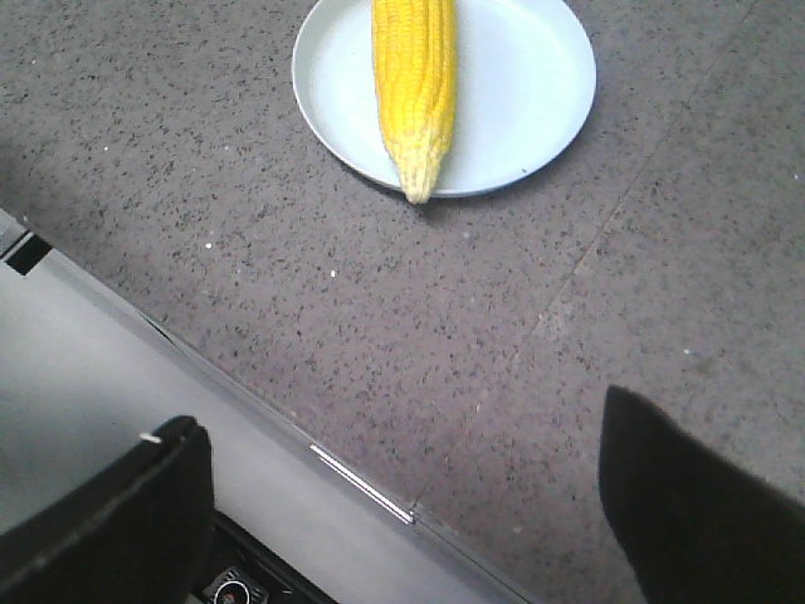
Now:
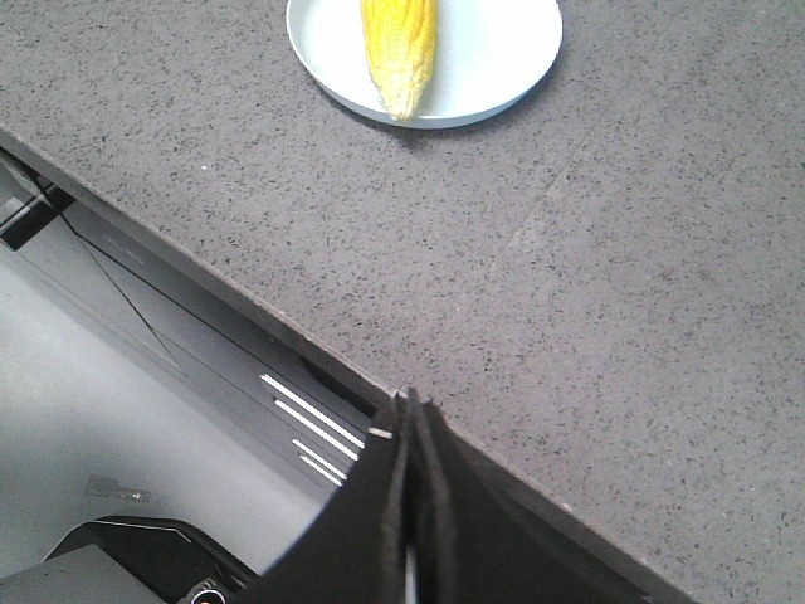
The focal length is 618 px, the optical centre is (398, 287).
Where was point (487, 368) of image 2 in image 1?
[509, 476]
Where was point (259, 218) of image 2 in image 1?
[268, 304]
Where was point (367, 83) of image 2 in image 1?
[381, 143]
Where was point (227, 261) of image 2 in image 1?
[234, 354]
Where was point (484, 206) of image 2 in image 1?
[507, 287]
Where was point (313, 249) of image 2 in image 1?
[325, 340]
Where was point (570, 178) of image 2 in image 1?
[601, 252]
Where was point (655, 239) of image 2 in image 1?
[692, 324]
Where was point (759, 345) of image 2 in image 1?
[800, 450]
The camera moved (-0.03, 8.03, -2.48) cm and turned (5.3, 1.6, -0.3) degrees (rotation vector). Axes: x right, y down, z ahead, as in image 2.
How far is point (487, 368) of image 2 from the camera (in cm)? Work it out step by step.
Match in image 1: (509, 476)
Lens distortion: small
Without the rotation = (509, 476) rotated by (-5.3, -1.6, 0.3) degrees = (494, 540)
Shift in y = 540 - 368 = 172 px
Pixels from centre = 540 - 287 = 253 px
Depth = (focal length * move down - pixels from centre * move ahead) / shift = (618 * 8.03 - 253 * (-2.48)) / 172 = (4962.54 - (-627.44)) / 172 = 5589.98 / 172 = 32.5 cm
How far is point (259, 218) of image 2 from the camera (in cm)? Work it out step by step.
Match in image 1: (268, 304)
Lens distortion: small
Without the rotation = (268, 304) rotated by (-5.3, -1.6, 0.3) degrees = (249, 361)
Shift in y = 361 - 218 = 143 px
Pixels from centre = 361 - 287 = 74 px
Depth = (focal length * move down - pixels from centre * move ahead) / shift = (618 * 8.03 - 74 * (-2.48)) / 143 = (4962.54 - (-183.52)) / 143 = 5146.06 / 143 = 36.0 cm
